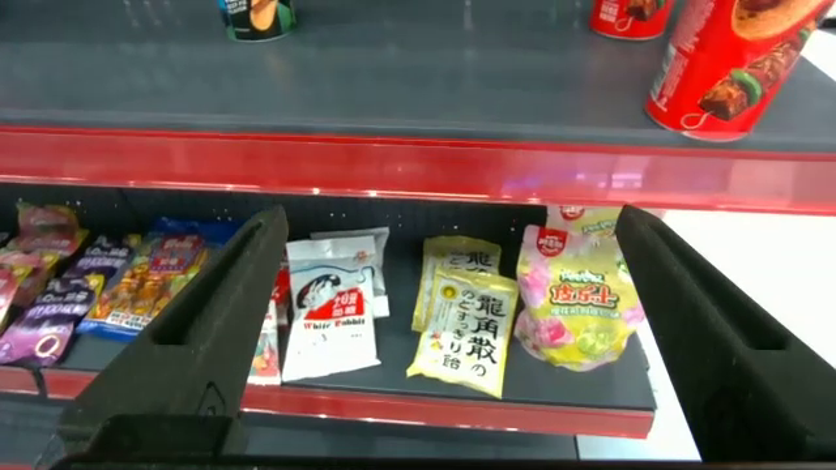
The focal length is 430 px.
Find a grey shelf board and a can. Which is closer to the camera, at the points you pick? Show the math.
Grey shelf board: at (463, 69), depth ≈ 33.9 cm
Can: at (259, 20), depth ≈ 37.7 cm
Comparison: 33.9 < 37.7
Answer: grey shelf board
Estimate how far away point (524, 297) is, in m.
0.569
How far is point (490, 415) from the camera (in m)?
0.589
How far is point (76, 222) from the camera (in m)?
0.825
